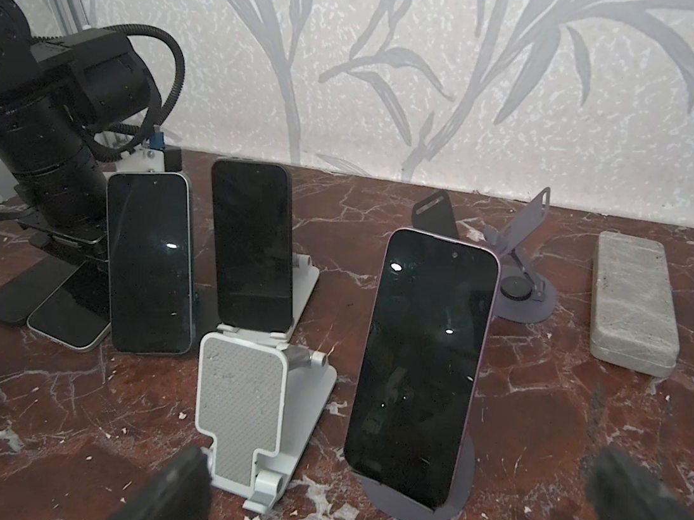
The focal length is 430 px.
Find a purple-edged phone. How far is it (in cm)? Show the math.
Pixel: (420, 366)
Opposite edges: (392, 488), (448, 238)
Apparent size = sqrt((448 - 392)**2 + (488 - 238)**2) = 256 px
Real size ~ 14.5 cm
Depth = focal length * real size / apparent size = 430 * 14.5 / 256 = 24.4 cm
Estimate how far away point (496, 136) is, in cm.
63.0
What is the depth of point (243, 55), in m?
0.692
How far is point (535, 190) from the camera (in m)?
0.647
